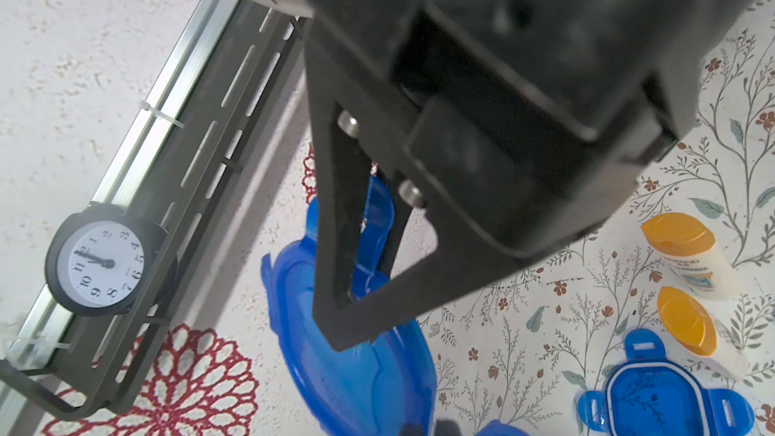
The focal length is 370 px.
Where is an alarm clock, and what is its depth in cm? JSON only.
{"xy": [106, 245], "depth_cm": 33.1}
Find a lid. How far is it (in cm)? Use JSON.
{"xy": [681, 240], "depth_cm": 26.1}
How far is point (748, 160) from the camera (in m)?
0.35
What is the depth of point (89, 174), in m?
0.38
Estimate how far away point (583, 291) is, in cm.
41.9
